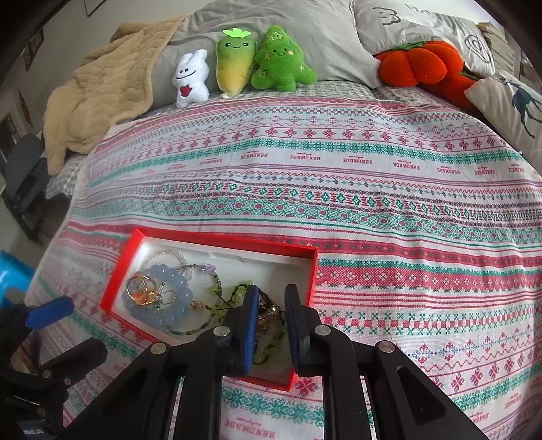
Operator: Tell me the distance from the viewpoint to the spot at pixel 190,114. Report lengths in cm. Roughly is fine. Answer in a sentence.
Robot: The z-distance from the camera to the spot at pixel 190,114 is 35cm.
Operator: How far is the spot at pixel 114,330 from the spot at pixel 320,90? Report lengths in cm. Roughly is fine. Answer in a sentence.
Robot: The vector from the spot at pixel 114,330 to the spot at pixel 320,90 has a length of 61cm.
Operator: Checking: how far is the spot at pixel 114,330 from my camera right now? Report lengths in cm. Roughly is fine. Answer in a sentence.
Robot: Seen from the camera, the spot at pixel 114,330 lies at a depth of 17cm.
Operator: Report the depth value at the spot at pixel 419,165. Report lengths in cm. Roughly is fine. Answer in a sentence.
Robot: The camera is separated from the spot at pixel 419,165 by 22cm.
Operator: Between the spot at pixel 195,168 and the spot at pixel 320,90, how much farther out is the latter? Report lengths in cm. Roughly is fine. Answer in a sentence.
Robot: The depth of the spot at pixel 320,90 exceeds that of the spot at pixel 195,168 by 12cm.
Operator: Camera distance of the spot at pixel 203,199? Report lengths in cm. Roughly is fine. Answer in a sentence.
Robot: From the viewpoint of this photo, the spot at pixel 203,199 is 24cm away.
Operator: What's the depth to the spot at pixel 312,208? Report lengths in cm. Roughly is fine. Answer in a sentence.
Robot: The spot at pixel 312,208 sits 21cm from the camera.
